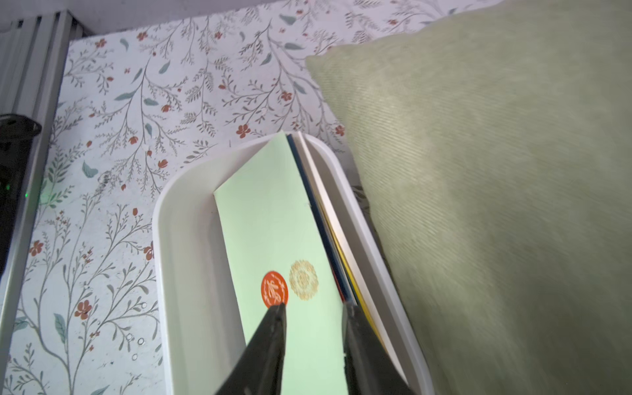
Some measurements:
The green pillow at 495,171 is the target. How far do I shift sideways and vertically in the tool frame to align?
right by 0.106 m, up by 0.041 m
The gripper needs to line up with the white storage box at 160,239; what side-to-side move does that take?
left by 0.122 m
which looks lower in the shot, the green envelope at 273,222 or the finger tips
the finger tips
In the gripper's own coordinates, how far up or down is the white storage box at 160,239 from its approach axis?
down by 0.021 m
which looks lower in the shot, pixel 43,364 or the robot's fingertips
pixel 43,364
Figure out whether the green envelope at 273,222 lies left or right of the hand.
left
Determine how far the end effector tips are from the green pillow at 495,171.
0.128 m
